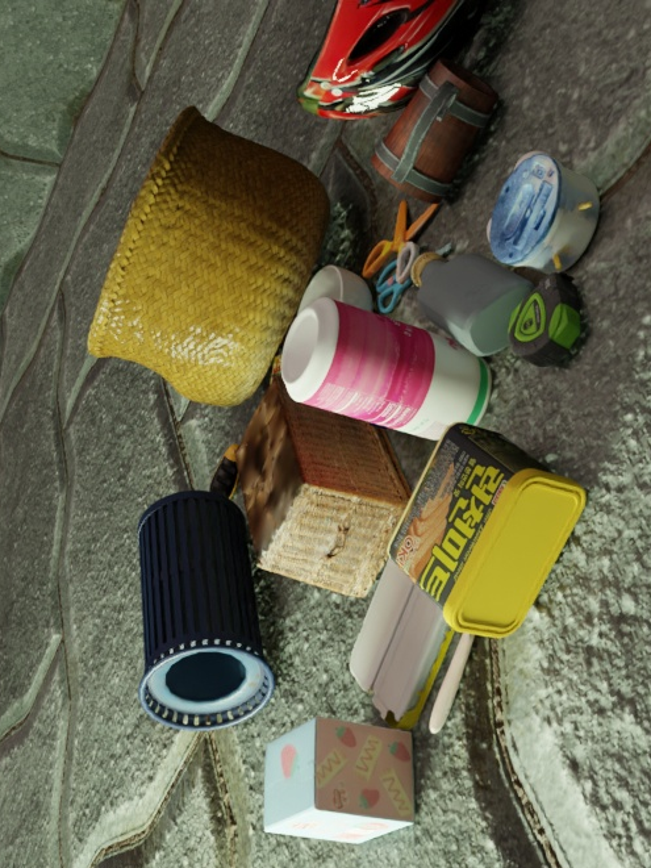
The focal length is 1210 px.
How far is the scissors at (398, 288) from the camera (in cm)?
118.9
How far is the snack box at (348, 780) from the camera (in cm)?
100.5
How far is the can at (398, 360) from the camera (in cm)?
101.8
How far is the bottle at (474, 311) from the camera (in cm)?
103.7
